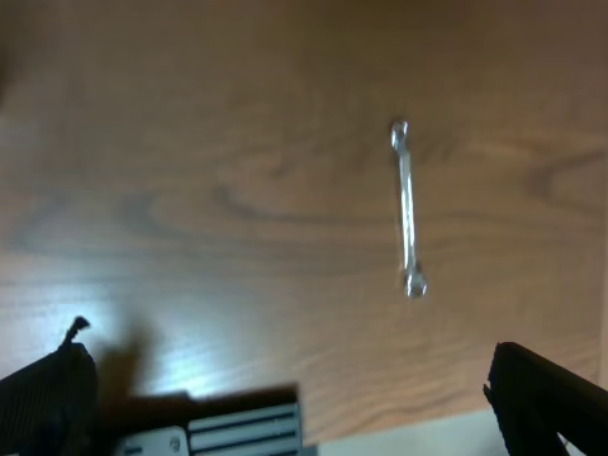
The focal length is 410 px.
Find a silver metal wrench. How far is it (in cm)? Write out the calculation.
Pixel: (412, 267)
Endpoints: (395, 121), (417, 296)
Span in pixels = sqrt((417 - 395)^2 + (296 - 121)^2) = 176 px
Physical span: about 16.6 cm
Depth = focal length * physical span / span in pixels = 410 * 16.6 / 176 = 38.7 cm
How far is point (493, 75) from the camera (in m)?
0.38
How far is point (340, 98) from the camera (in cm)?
36.2
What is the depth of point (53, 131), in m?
0.33
